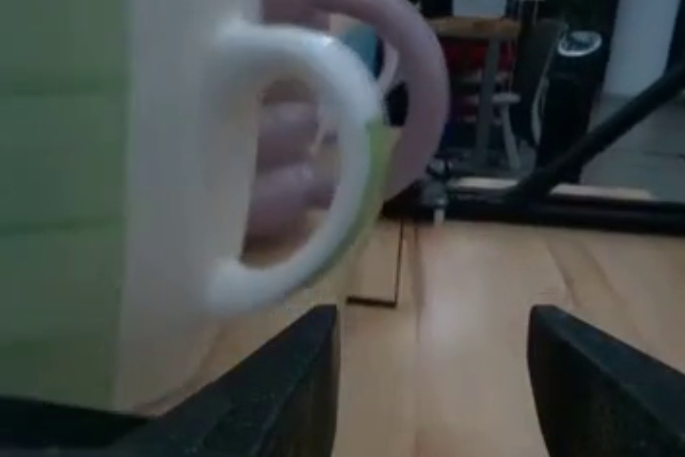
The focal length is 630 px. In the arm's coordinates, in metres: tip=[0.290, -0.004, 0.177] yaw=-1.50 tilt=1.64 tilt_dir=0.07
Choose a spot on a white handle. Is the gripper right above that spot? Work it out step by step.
White handle: at (360, 113)
Going straight down, the gripper lands: below the image
Gap right in the image ≈ -0.019 m
Gap up in the image ≈ 0.014 m
Image right, in the arm's axes = (cos(yaw), sin(yaw)) = (cos(-1.50), sin(-1.50)) = (0.071, -0.997)
Image up, in the arm's axes = (-sin(yaw), cos(yaw)) = (0.997, 0.071)
Move = gap right × image right + gap up × image up = -0.019 × (0.071, -0.997) + 0.014 × (0.997, 0.071) = (0.013, 0.020) m
New position = tip + move = (0.290, -0.004) + (0.013, 0.020) = (0.303, 0.016) m
Length of the move = √(0.013² + 0.020²) = 0.024 m
Lined up (within 0.02 m)? 0.024 ≥ 0.02, so no
